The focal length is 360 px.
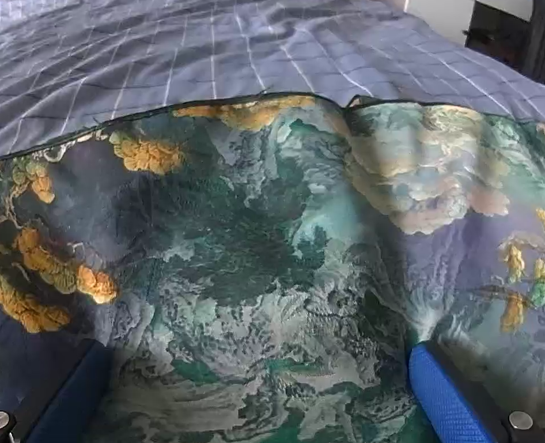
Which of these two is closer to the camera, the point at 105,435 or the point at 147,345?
the point at 105,435

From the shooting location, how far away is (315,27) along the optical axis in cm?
56.8

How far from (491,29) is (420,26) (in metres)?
1.37

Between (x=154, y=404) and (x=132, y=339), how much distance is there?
0.03 meters

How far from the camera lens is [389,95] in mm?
359

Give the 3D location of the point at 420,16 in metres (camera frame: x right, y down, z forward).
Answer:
(0.717, -1.001, 1.411)

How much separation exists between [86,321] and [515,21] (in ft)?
7.65

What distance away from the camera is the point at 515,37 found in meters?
1.46

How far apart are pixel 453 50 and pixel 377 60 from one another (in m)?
0.24

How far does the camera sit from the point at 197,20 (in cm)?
61.6

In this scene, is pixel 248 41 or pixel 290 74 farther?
pixel 248 41

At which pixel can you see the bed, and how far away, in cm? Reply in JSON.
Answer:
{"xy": [204, 36], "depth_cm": 52.0}

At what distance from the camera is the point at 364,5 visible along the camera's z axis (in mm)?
913

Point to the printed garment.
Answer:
(261,266)

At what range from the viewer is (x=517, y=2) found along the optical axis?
4.419ft

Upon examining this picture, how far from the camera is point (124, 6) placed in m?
0.82

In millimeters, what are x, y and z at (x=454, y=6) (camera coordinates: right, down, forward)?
(915, -1095, 1377)

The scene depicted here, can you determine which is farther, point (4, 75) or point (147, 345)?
point (4, 75)

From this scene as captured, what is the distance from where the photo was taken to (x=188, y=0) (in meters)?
0.83
